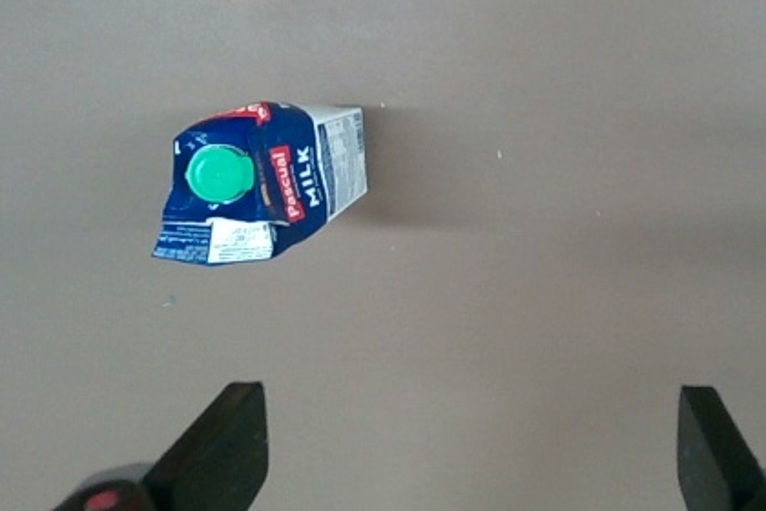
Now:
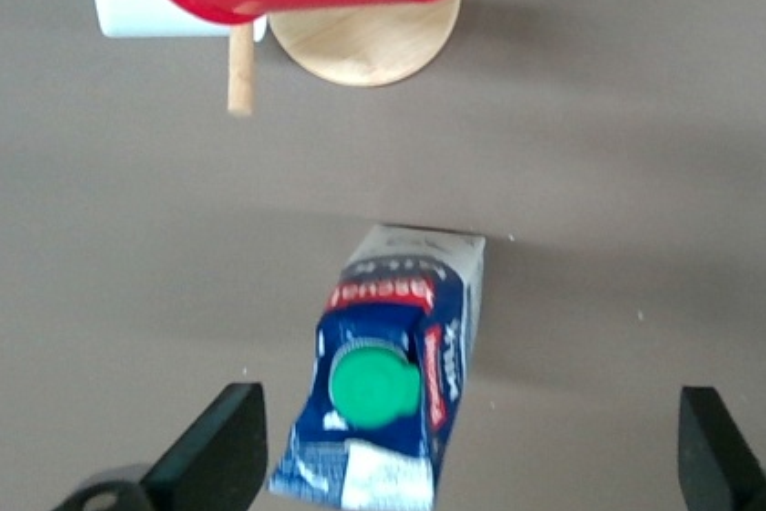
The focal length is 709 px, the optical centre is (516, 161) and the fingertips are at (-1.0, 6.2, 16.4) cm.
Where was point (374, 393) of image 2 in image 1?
[222, 179]
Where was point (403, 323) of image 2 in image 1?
[242, 130]
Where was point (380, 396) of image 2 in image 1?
[226, 181]
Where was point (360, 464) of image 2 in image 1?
[219, 232]
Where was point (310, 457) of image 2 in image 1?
[182, 229]
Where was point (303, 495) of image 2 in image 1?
[179, 255]
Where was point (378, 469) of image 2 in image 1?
[232, 234]
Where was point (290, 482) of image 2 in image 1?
[170, 248]
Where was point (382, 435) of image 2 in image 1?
[231, 209]
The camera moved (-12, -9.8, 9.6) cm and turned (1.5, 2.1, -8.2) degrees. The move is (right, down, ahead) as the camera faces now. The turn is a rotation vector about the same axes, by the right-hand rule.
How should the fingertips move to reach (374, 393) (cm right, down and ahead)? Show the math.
Match in image 1: (222, 179)
Lens distortion: small
With the camera's turn undone = (222, 179) rotated by (-1.5, -2.1, 8.2) degrees = (190, 153)
Parallax in y = 153 - 393 = -240 px
Pixels from centre = 153 - 161 = -8 px
Depth = (focal length * move down - pixels from centre * move ahead) / parallax = (709 * (-9.8) - (-8) * 9.6) / (-240) = (-6948.2 - (-76.8)) / (-240) = -6871.4 / (-240) = 28.6 cm
Right of the camera = (x - centre x) * depth / focal length = (374 - 516) * 28.6 / 709 = -5.7 cm
Down from the camera = (y - centre y) * depth / focal length = (393 - 161) * 28.6 / 709 = 9.4 cm
From the fingertips = (right, down, depth) - fingertips = (-5.7, 9.4, 28.6) - (-1.0, 6.2, 16.4) = (-4.7, 3.2, 12.2) cm
Would the fingertips close on that exact spot? no
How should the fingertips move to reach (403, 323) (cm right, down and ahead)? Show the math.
Match in image 1: (242, 130)
Lens distortion: small
With the camera's turn undone = (242, 130) rotated by (-1.5, -2.1, 8.2) degrees = (218, 107)
Parallax in y = 107 - 323 = -216 px
Pixels from centre = 107 - 161 = -54 px
Depth = (focal length * move down - pixels from centre * move ahead) / parallax = (709 * (-9.8) - (-54) * 9.6) / (-216) = (-6948.2 - (-518.4)) / (-216) = -6429.8 / (-216) = 29.8 cm
Right of the camera = (x - centre x) * depth / focal length = (403 - 516) * 29.8 / 709 = -4.7 cm
Down from the camera = (y - centre y) * depth / focal length = (323 - 161) * 29.8 / 709 = 6.8 cm
From the fingertips = (right, down, depth) - fingertips = (-4.7, 6.8, 29.8) - (-1.0, 6.2, 16.4) = (-3.7, 0.6, 13.4) cm
Would the fingertips close on that exact spot? no
